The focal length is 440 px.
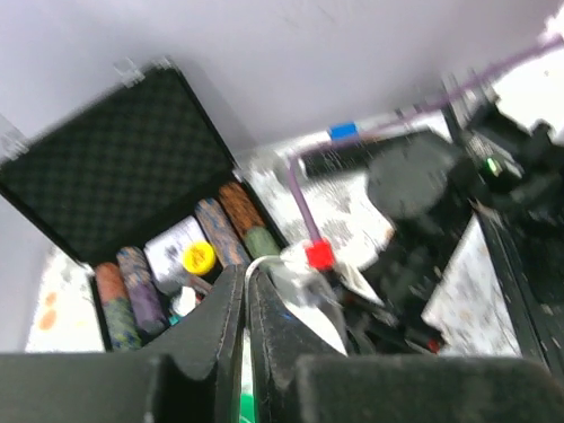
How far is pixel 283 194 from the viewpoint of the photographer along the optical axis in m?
0.700

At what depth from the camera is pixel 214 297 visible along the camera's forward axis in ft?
0.365

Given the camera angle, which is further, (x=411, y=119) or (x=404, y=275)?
(x=411, y=119)

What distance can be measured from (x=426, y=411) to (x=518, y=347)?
535 millimetres

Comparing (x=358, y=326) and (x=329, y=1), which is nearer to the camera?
(x=358, y=326)

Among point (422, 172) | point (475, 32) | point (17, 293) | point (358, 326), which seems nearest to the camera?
point (422, 172)

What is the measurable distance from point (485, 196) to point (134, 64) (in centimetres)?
54.1

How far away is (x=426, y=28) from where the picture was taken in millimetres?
645

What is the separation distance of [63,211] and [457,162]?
547 millimetres

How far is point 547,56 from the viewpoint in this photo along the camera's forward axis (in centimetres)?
34.2

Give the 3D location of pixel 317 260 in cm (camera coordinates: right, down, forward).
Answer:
(2.6, 3.6, 32.9)

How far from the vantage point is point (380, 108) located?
2.469 feet

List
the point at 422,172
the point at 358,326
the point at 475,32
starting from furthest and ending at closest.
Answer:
the point at 475,32
the point at 358,326
the point at 422,172

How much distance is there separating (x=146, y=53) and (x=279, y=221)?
0.322m

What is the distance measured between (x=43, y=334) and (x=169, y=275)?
25.2cm

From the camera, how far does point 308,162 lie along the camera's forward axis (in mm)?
676

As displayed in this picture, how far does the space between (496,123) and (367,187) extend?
4.94 inches

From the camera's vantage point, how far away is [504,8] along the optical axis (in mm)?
625

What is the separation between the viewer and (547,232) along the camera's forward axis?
0.526 m

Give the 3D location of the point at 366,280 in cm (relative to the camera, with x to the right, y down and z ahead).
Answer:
(7.1, 5.9, 38.2)

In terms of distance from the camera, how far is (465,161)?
31.7 centimetres

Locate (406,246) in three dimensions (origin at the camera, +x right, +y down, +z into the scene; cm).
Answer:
(10.3, 2.9, 37.3)

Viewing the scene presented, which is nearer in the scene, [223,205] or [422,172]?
[422,172]
